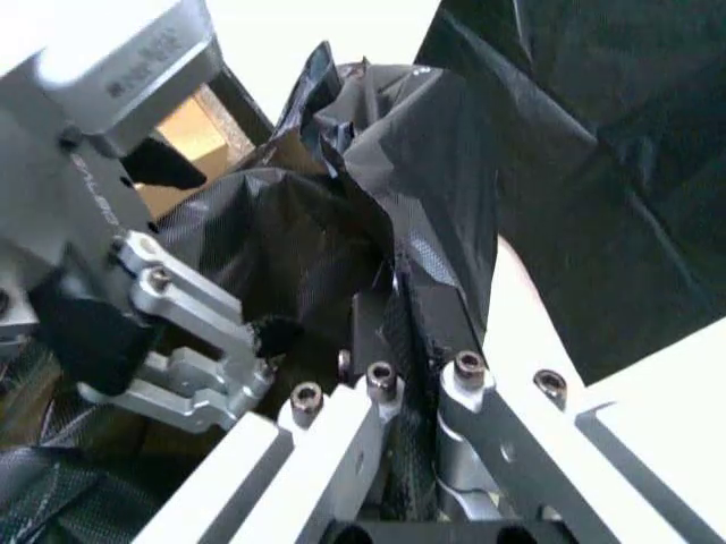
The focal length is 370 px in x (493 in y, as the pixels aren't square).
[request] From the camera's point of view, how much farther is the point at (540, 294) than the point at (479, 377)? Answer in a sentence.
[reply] Subtracting the depth of the point at (479, 377) from that of the point at (540, 294) gives 29.4 cm.
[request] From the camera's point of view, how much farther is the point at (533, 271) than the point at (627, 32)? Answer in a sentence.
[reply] Subtracting the depth of the point at (627, 32) from that of the point at (533, 271) gives 12.3 cm.
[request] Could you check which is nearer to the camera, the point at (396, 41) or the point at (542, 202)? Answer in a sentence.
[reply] From the camera's viewpoint, the closer of the point at (396, 41) and the point at (542, 202) is the point at (542, 202).
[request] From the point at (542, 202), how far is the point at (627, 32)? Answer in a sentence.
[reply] Taking depth into account, the point at (542, 202) and the point at (627, 32) are 11.7 cm apart.
